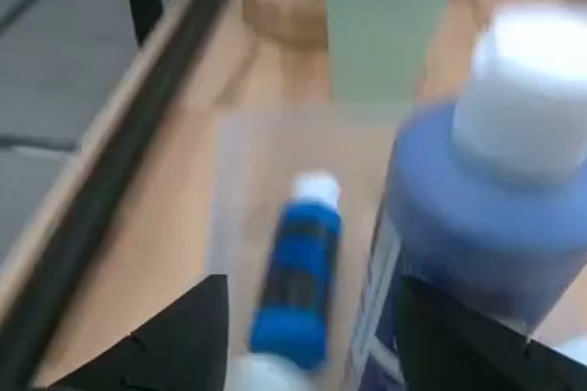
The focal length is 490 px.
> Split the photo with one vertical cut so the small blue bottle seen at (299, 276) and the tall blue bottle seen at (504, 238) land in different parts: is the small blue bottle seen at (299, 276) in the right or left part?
Left.
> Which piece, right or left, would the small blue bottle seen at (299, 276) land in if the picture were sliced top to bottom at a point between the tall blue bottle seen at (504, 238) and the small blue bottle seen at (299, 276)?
Left.
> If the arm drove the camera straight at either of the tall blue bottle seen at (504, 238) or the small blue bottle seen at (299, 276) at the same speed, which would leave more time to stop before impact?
The small blue bottle.
